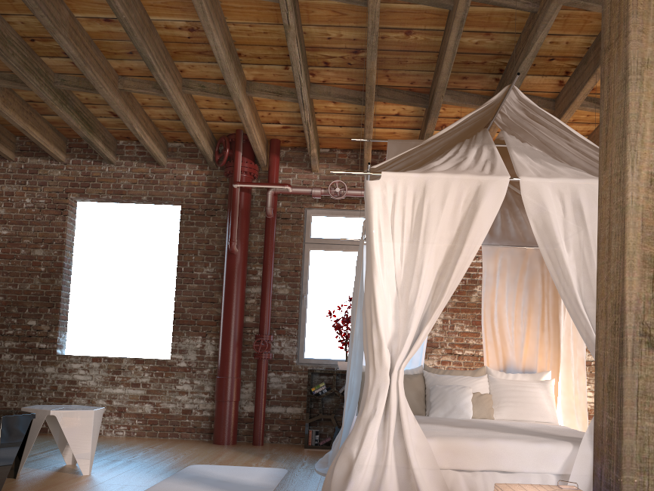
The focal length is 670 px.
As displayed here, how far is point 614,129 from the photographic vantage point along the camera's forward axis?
247cm

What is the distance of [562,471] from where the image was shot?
3.87 m

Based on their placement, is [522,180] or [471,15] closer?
[522,180]

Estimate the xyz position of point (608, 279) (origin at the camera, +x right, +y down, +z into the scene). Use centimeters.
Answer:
(103, 12, 241)

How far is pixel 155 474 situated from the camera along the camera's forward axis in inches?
200

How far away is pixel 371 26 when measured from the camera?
15.7 feet

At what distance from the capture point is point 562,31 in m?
5.18

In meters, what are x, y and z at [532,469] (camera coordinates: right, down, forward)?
(1.25, 1.35, 3.88)

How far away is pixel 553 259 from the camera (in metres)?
3.99

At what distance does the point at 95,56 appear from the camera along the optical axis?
582cm

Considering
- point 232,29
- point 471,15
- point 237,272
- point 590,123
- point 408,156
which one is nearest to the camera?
point 408,156

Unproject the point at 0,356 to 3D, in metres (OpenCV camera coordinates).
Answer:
(-3.68, 1.25, 7.57)

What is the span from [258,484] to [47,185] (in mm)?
4804

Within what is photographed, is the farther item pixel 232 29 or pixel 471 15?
pixel 232 29

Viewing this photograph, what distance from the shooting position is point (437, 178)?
406cm

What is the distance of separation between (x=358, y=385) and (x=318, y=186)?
2548 mm

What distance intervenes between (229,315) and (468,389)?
2815mm

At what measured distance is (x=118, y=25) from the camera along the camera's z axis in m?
5.51

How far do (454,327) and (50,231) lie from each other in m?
4.73

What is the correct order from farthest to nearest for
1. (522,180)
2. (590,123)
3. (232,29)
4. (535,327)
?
(590,123)
(535,327)
(232,29)
(522,180)

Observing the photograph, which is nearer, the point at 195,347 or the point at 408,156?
the point at 408,156

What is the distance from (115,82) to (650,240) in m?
5.22

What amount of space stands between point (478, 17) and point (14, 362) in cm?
604
